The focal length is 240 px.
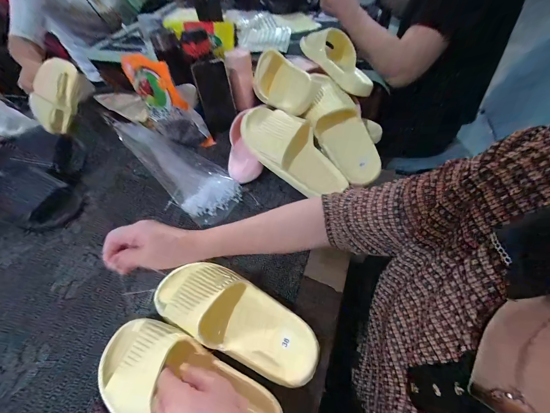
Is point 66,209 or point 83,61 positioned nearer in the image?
point 66,209

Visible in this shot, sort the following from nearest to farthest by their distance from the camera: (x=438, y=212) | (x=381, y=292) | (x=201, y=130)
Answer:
(x=438, y=212) → (x=381, y=292) → (x=201, y=130)

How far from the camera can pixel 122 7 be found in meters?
1.111

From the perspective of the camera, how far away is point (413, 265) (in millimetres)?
282

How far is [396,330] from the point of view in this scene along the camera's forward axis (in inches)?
11.20

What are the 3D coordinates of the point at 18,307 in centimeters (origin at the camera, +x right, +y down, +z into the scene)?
(-42.3, 16.6, 39.6)

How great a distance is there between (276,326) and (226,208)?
244mm

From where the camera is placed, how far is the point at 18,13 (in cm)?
93.1

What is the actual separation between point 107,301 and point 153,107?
1.353 ft

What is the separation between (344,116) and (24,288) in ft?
2.182

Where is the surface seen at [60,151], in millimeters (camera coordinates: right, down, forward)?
(-510, -131, 568)

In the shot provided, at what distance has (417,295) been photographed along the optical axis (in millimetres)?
264

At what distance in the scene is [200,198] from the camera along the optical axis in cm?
48.6

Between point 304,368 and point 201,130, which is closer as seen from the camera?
point 304,368

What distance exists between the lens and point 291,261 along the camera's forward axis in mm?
390

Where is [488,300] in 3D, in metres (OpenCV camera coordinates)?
(0.168, 0.074, 0.188)

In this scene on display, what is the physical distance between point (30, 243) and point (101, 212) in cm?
13.4

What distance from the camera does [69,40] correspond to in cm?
101.7

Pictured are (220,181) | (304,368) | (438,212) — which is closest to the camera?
(438,212)

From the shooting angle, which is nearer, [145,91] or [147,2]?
[145,91]

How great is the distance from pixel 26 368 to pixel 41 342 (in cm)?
3.2

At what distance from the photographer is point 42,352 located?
0.350 meters

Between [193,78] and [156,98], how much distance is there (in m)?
0.112
